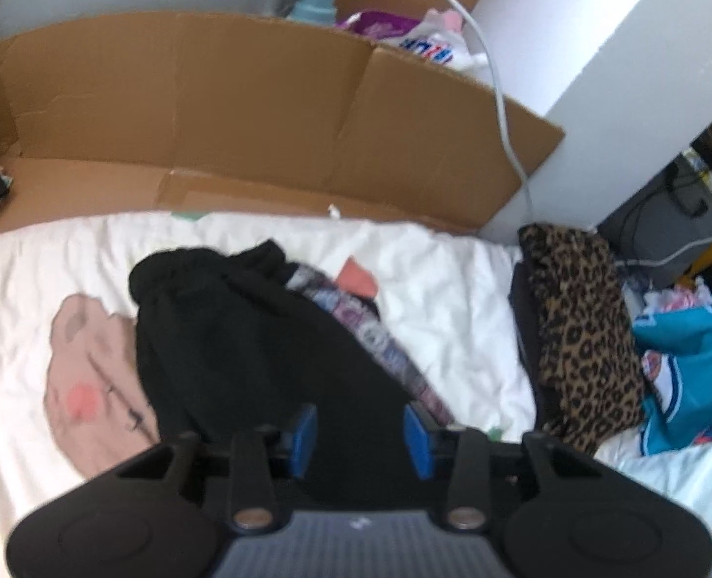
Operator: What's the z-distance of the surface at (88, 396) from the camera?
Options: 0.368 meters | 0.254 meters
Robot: 0.254 meters
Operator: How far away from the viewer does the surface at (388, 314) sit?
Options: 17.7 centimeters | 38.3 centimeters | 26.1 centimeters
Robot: 38.3 centimeters
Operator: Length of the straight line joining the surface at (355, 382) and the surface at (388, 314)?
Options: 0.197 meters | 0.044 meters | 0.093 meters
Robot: 0.093 meters
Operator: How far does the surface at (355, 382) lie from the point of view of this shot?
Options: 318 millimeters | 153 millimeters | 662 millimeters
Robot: 318 millimeters
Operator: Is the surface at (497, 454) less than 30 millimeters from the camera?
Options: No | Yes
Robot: No
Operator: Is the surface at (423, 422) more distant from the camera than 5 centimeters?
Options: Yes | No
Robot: Yes
